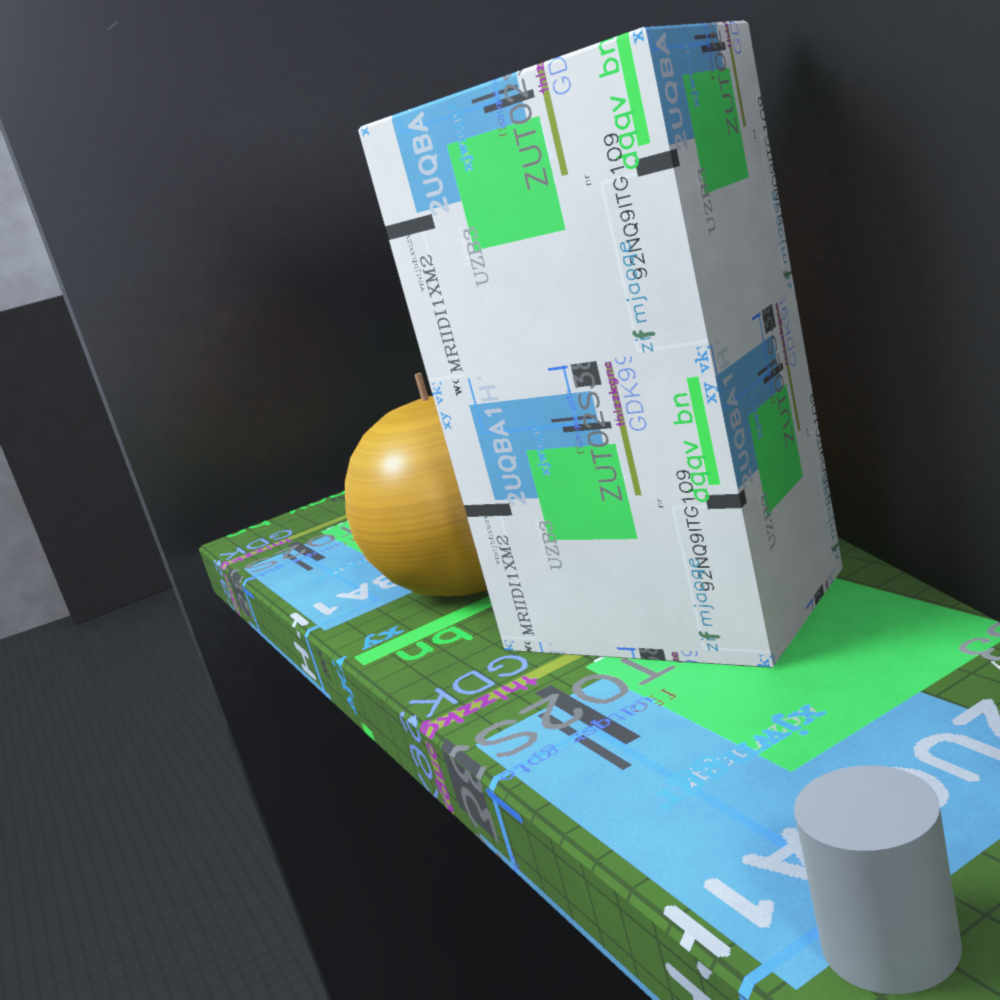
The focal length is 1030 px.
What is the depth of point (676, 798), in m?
0.24
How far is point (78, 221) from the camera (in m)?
0.59
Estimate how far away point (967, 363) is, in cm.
25.5
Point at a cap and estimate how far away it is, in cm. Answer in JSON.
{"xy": [879, 878], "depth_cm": 16.4}
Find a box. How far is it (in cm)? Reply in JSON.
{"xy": [617, 347], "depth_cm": 27.1}
